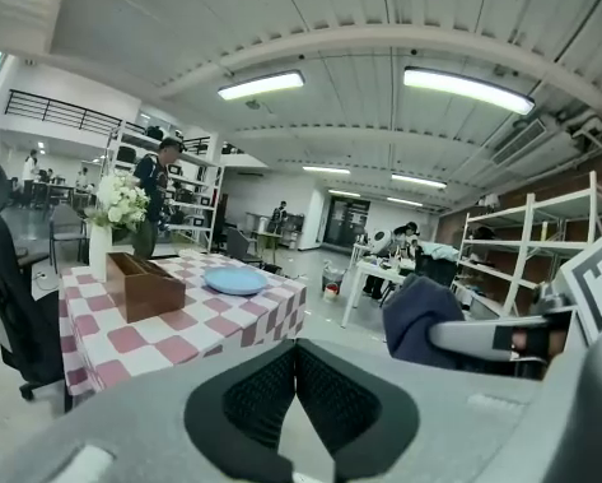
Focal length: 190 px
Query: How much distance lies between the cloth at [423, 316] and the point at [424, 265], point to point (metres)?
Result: I'd say 2.32 metres.
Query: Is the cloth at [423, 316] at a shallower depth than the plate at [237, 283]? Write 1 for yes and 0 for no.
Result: 1
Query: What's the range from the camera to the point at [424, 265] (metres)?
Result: Its depth is about 2.05 metres.
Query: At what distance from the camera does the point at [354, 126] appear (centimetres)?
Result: Depth: 303 centimetres.
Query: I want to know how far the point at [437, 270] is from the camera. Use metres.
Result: The point at [437, 270] sits about 1.99 metres away.
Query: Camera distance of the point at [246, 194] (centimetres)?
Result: Approximately 582 centimetres.
